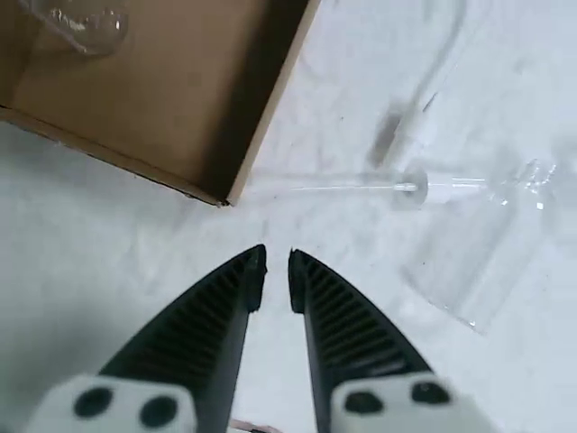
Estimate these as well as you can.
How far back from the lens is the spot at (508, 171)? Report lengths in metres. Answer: 0.281 metres.
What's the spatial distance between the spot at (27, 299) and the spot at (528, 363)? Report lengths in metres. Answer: 0.332 metres.
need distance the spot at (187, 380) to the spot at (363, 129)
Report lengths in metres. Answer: 0.222 metres.
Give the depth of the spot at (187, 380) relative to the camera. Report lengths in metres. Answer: 0.084 metres.
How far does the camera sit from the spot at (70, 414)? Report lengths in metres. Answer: 0.070 metres.
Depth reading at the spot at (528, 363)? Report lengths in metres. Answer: 0.282 metres.
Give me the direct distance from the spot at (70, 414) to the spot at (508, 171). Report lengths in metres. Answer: 0.288 metres.
